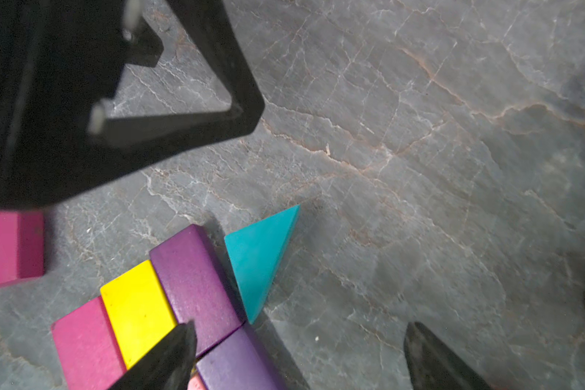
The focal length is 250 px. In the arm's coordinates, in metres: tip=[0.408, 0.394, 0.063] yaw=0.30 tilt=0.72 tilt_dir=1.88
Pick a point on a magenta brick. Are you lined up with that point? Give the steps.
Magenta brick: pixel (184, 258)
Where the gripper would land if lowered straight down: (302, 311)
Gap right in the image ≈ -0.066 m
Gap up in the image ≈ 0.027 m
Image right, in the arm's axes = (cos(yaw), sin(yaw)) = (cos(0.30), sin(0.30)) = (0.955, 0.296)
Image up, in the arm's axes = (-sin(yaw), cos(yaw)) = (-0.296, 0.955)
Move = gap right × image right + gap up × image up = -0.066 × (0.955, 0.296) + 0.027 × (-0.296, 0.955) = (-0.071, 0.006) m
New position = tip + move = (0.408, 0.394) + (-0.071, 0.006) = (0.337, 0.400) m
Length of the move = √((-0.071)² + 0.006²) = 0.071 m
Lined up (within 0.02 m)? 0.071 ≥ 0.02, so no
